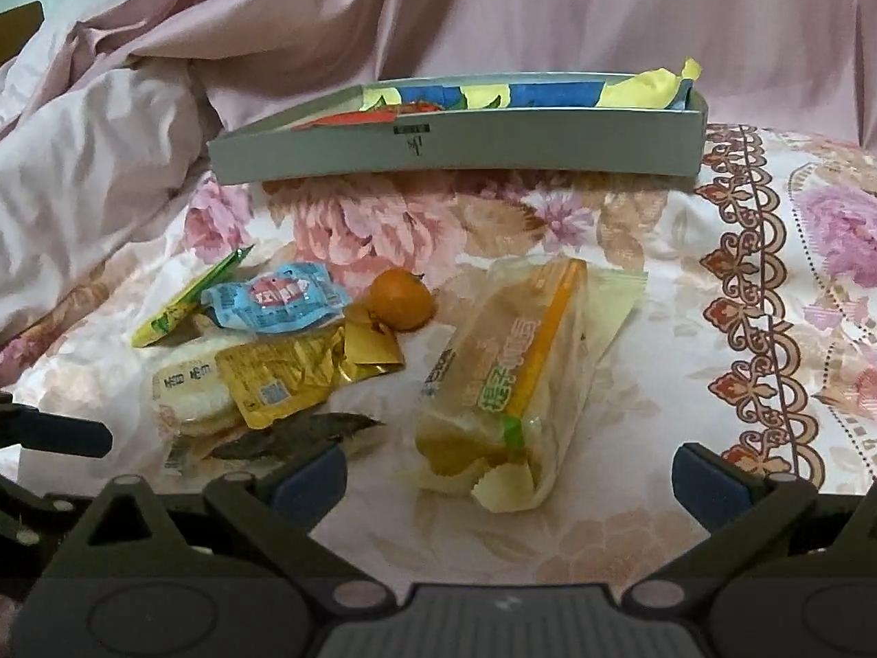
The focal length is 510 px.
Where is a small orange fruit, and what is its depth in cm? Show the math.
Pixel: (398, 297)
Endpoints: (377, 276), (424, 324)
Span in pixels = sqrt((424 - 377)^2 + (324 - 276)^2) = 67 px
Physical span: about 3.8 cm
Depth = focal length * physical span / span in pixels = 510 * 3.8 / 67 = 28.9 cm
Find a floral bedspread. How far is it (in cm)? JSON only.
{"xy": [837, 325], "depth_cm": 24.2}
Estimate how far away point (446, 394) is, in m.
0.18
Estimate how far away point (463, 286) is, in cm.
31.2
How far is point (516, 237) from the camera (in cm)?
31.8
